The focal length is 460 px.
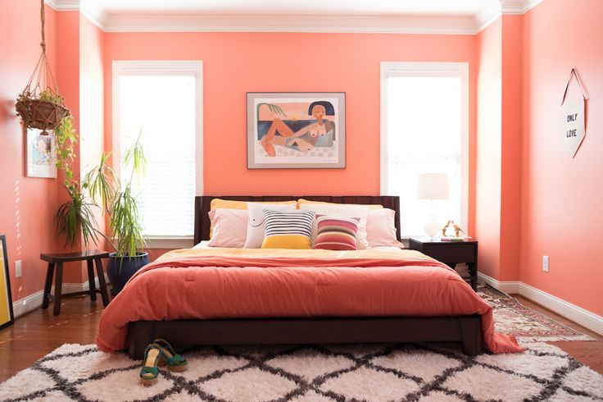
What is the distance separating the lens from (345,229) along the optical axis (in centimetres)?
403

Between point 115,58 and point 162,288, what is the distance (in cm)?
333

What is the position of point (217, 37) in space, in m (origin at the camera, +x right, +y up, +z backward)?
(-0.92, 1.79, -5.07)

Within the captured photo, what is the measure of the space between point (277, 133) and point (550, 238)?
9.39ft

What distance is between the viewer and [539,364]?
271 cm

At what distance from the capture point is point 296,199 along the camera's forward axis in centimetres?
504

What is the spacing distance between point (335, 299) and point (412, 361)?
22.9 inches

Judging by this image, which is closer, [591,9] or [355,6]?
[591,9]

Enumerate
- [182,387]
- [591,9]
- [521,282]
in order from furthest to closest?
[521,282], [591,9], [182,387]

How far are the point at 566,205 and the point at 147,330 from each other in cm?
339

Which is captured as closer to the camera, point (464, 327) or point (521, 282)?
point (464, 327)

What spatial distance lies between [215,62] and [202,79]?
0.77 ft

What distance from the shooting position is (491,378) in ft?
8.20

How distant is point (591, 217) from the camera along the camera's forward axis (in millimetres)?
3531

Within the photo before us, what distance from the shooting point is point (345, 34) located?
201 inches

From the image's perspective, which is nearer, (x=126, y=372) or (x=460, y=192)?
(x=126, y=372)

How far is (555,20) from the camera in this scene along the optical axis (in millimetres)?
4016

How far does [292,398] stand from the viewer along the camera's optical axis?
90.0 inches

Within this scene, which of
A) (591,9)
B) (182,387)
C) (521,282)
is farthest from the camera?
(521,282)

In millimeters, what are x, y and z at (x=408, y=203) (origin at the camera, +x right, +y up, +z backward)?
(1203, -32, -5195)

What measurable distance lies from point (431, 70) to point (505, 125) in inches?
41.9

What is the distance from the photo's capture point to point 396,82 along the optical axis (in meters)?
5.17

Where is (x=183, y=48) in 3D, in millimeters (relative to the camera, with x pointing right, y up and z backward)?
(-1290, 1668, -5066)
